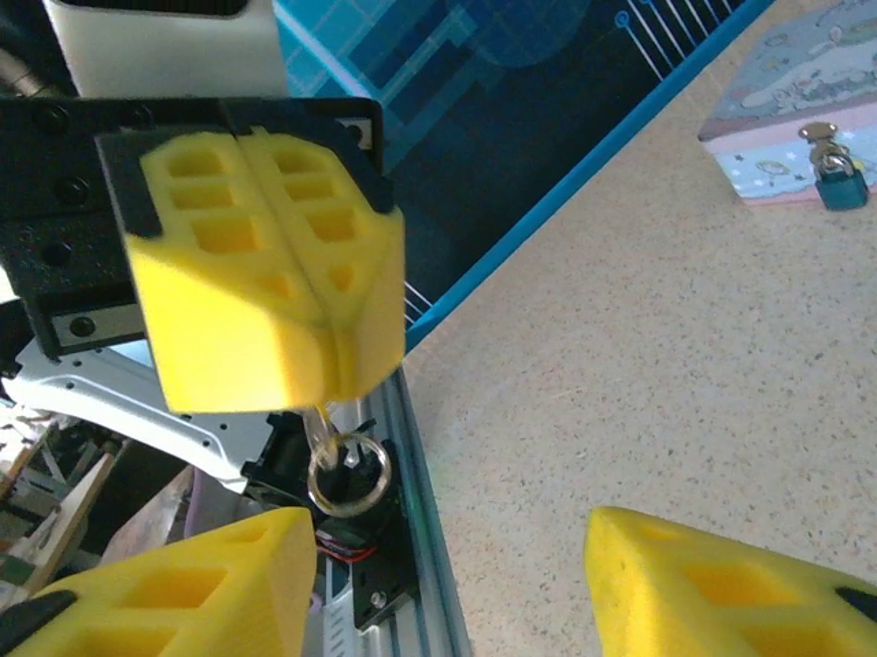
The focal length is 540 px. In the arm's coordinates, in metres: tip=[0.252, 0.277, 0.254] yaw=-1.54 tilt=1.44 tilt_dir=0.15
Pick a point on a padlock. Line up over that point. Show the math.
Padlock: pixel (842, 185)
Spot straight below the gripper: below the image
Offset right in the image ~ 0.167 m
Offset up in the image ~ 0.294 m
Image right, in the arm's axes = (cos(yaw), sin(yaw)) = (cos(-1.54), sin(-1.54)) = (0.031, -1.000)
Image up, in the arm's axes = (-sin(yaw), cos(yaw)) = (1.000, 0.031)
Move = offset right * image right + offset up * image up = 0.167 * (0.031, -1.000) + 0.294 * (1.000, 0.031) = (0.299, -0.158) m
New position = tip + move = (0.252, 0.277) + (0.299, -0.158) = (0.551, 0.119) m
Distance to move = sqrt(0.299**2 + (-0.158)**2) = 0.338 m
Already lined up (within 0.02 m)? 0.338 >= 0.02, so no
